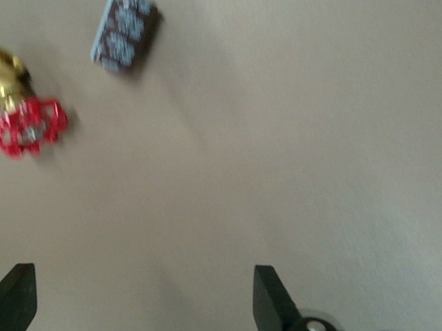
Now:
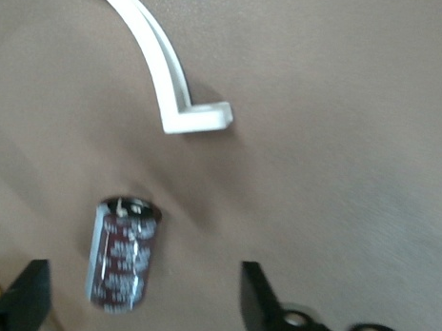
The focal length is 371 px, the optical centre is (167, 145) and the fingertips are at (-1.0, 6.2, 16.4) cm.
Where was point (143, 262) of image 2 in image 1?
[137, 31]
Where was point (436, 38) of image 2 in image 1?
out of view
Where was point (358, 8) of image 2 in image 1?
out of view
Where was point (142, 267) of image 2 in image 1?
[135, 36]
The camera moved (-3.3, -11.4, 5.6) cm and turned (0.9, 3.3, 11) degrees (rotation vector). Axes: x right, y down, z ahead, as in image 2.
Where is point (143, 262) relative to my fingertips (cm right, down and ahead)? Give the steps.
In image 1: (137, 31)
Lens distortion: small
With the camera's turn undone = (137, 31) rotated by (-0.9, -3.3, -11) degrees = (95, 46)
Disparity in y = 46 - 262 = -216 px
Pixels from centre = 46 - 145 = -99 px
Depth = (focal length * move down - pixels from centre * move ahead) / disparity = (371 * (-11.4) - (-99) * 5.6) / (-216) = (-4229.4 - (-554.4)) / (-216) = -3675 / (-216) = 17.0 cm
Right of the camera = (x - centre x) * depth / focal length = (143 - 167) * 17.0 / 371 = -1.1 cm
Down from the camera = (y - centre y) * depth / focal length = (262 - 145) * 17.0 / 371 = 5.4 cm
Offset = (right, down, depth) - fingertips = (-1.1, 5.4, 17.0) - (-1.0, 6.2, 16.4) = (-0.1, -0.8, 0.6) cm
Would closing now pinch that exact spot? maybe
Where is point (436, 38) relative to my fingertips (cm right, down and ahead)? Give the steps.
In image 1: out of view, so can't triangulate
Depth by eye: about 15.1 cm
Right of the camera: about 11.1 cm
Down from the camera: about -4.4 cm
Offset = (right, down, depth) - fingertips = (11.1, -4.4, 15.1) - (-1.0, 6.2, 16.4) = (12.1, -10.6, -1.3) cm
Would closing now pinch that exact spot? no
